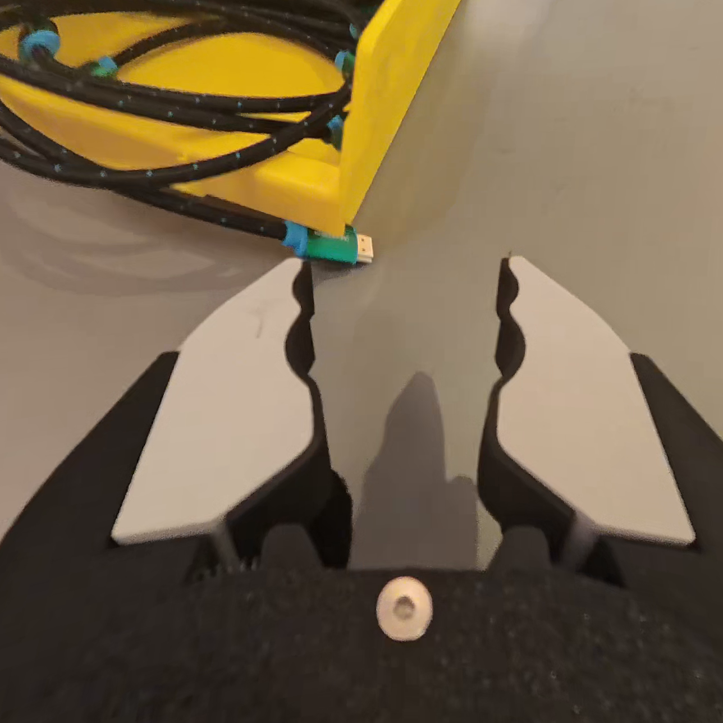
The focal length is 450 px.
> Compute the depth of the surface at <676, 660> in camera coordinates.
About 4.7 centimeters from the camera.
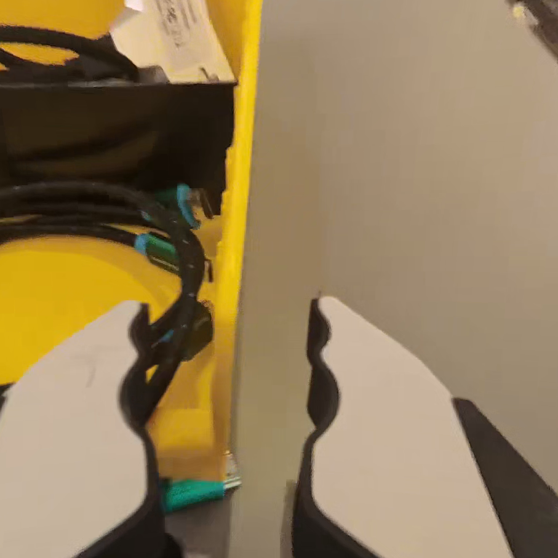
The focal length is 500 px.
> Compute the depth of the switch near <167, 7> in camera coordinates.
About 27.9 centimeters from the camera.
